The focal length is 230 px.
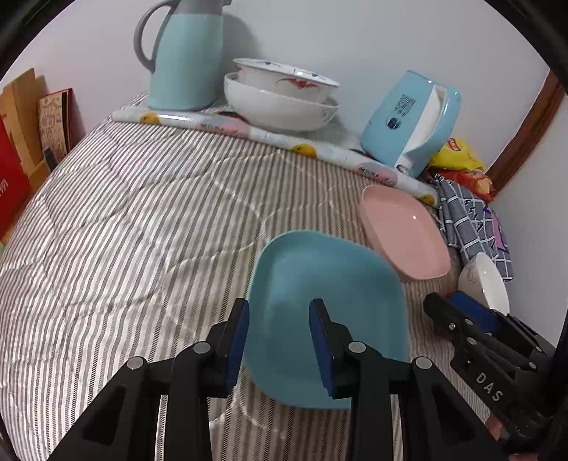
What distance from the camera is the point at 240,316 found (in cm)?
9.8

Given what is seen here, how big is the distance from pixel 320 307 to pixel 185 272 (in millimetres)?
126

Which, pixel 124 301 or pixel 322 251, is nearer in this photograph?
pixel 124 301

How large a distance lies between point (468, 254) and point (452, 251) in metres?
0.042

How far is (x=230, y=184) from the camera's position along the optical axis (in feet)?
0.830

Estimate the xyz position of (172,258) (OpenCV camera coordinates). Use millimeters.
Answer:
(-98, 23, 181)

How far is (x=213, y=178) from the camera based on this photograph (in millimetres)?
252

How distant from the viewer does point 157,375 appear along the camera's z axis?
57 mm

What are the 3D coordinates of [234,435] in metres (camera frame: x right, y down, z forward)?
(-0.035, 0.146, 0.108)

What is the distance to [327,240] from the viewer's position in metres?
0.195

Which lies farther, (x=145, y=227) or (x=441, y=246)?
(x=441, y=246)

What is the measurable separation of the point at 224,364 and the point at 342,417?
0.476 feet

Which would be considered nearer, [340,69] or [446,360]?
[446,360]

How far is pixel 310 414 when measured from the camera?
0.431 ft

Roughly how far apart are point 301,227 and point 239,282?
93mm

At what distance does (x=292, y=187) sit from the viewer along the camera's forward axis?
0.278 m

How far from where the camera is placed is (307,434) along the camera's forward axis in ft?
0.394
